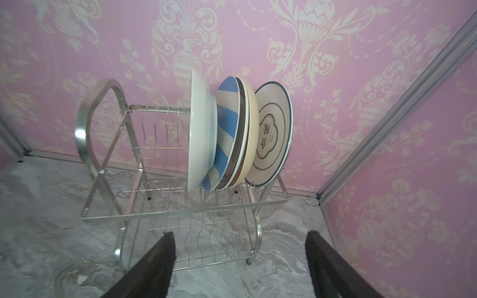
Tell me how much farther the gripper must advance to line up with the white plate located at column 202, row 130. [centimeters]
14.9 centimeters or so.
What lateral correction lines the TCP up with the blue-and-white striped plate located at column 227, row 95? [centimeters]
Close to 1.8 centimeters left.
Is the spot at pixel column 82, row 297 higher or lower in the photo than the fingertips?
The spot at pixel column 82, row 297 is lower in the photo.
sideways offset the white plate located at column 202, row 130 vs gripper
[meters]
Probably 0.047 meters left.
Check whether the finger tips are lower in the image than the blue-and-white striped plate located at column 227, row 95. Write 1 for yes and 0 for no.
1.
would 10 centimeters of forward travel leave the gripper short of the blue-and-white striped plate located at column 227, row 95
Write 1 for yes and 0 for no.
1
